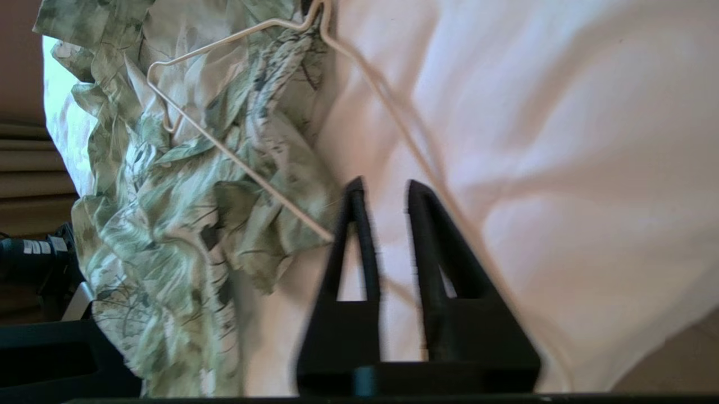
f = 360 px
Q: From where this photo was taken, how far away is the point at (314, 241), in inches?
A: Approximately 8.7 in.
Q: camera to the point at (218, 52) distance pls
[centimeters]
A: 27.3 cm from the camera.
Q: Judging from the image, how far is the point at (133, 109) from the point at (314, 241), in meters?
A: Just about 0.361 m.
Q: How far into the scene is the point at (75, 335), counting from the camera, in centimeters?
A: Looks like 50.4 cm.
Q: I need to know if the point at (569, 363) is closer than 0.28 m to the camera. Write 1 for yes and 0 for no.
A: 1
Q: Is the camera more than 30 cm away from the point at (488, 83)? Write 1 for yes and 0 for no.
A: 0
